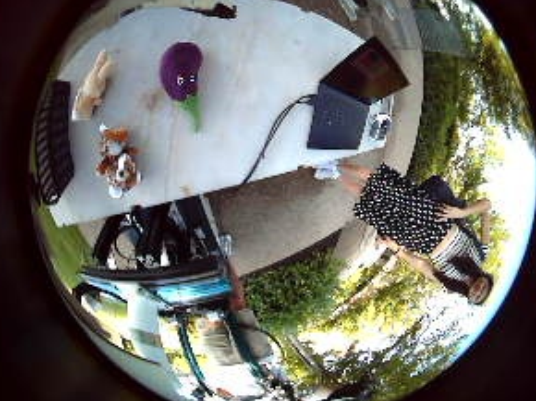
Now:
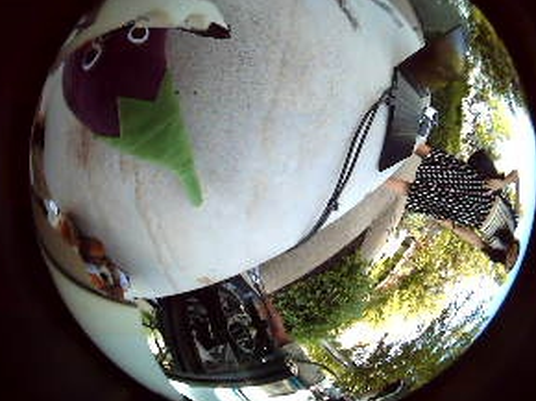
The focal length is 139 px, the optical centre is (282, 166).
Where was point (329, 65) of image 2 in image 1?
[261, 84]
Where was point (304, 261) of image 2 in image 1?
[274, 247]
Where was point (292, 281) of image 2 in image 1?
[263, 268]
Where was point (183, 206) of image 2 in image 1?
[190, 134]
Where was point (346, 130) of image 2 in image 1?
[271, 116]
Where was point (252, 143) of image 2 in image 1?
[221, 114]
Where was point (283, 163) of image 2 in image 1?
[234, 125]
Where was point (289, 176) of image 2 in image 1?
[236, 132]
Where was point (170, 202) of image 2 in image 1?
[185, 132]
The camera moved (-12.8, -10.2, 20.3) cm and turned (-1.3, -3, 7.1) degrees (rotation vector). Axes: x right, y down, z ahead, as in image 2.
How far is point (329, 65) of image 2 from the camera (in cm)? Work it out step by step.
In image 1: (261, 84)
Lens distortion: too large to triangulate
Estimated depth ≈ 14.6 cm
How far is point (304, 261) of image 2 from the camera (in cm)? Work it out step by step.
In image 1: (274, 247)
Lens distortion: too large to triangulate
Estimated depth ≈ 123.6 cm
